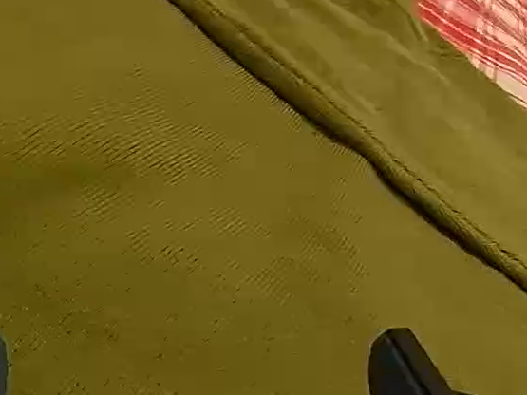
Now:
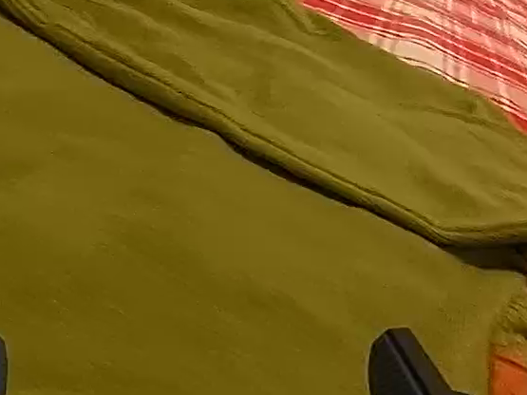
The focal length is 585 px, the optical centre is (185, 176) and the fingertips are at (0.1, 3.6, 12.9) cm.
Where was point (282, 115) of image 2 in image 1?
[422, 146]
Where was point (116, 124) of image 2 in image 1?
[256, 123]
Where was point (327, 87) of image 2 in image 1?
[454, 118]
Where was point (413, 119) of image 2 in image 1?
out of view
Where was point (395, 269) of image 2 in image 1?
[524, 343]
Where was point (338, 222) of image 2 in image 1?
[477, 282]
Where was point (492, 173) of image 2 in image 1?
out of view
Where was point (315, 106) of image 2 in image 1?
[448, 140]
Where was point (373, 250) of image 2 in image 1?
[506, 318]
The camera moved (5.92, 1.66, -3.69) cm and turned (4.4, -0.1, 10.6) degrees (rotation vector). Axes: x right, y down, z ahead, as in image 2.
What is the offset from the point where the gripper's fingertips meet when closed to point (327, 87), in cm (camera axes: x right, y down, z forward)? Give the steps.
In image 1: (454, 118)
Lens distortion: too large to triangulate
Depth by eye ≈ 32.5 cm
Right of the camera ≈ 8.1 cm
Down from the camera ≈ -5.1 cm
From the fingertips = (right, down, depth) - fingertips = (8.1, -5.1, 32.5) - (0.1, 3.6, 12.9) = (8.0, -8.7, 19.6) cm
Between the fingers? no
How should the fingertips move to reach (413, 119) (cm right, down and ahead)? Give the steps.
In image 1: out of view, so can't triangulate
Depth by eye ≈ 32.9 cm
Right of the camera ≈ 13.6 cm
Down from the camera ≈ -3.4 cm
From the fingertips = (right, down, depth) - fingertips = (13.6, -3.4, 32.9) - (0.1, 3.6, 12.9) = (13.5, -7.0, 20.0) cm
Between the fingers? no
